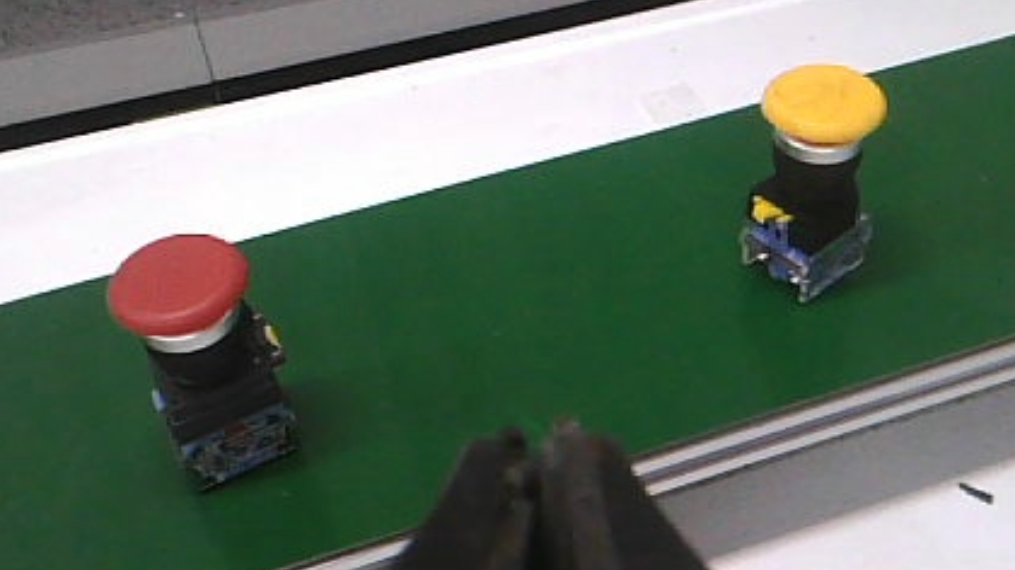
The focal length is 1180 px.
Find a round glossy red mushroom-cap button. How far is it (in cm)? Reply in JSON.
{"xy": [177, 286], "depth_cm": 32.5}
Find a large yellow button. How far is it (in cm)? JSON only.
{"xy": [815, 102], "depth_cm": 36.9}
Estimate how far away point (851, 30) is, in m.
0.644
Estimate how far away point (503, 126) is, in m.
0.601
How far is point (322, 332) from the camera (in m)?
0.411
